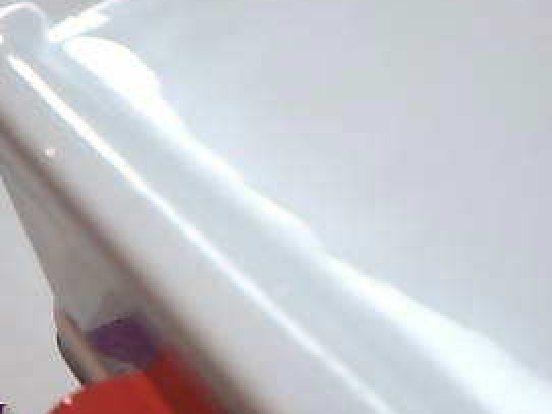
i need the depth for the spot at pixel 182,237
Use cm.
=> About 9.5 centimeters.
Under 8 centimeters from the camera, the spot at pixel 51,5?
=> no
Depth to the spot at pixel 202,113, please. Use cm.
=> Close to 11.1 centimeters.
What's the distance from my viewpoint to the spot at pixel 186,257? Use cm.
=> Roughly 9.3 centimeters from the viewpoint.
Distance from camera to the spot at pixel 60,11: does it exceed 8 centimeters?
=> yes
